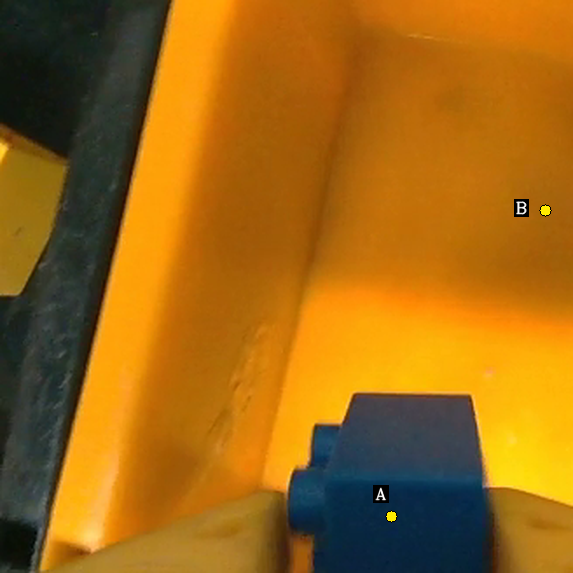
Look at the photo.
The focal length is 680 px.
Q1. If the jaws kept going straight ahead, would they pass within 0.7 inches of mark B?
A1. No

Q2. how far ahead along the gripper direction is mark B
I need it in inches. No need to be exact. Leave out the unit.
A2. 3

